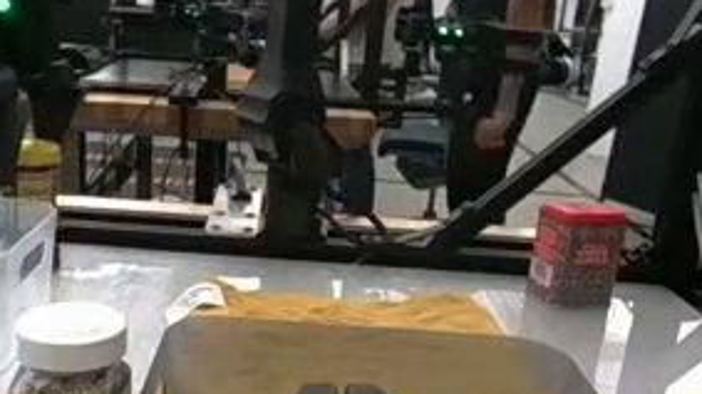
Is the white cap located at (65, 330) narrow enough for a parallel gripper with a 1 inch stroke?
No.
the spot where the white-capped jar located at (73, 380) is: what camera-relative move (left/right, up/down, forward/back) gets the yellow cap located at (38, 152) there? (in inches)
Right 3.6 inches, then down 5.2 inches, then back 10.3 inches.
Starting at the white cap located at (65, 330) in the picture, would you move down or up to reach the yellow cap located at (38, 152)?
Up.
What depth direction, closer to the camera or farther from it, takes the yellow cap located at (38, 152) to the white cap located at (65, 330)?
Closer.
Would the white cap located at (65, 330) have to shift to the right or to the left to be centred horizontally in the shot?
Right.
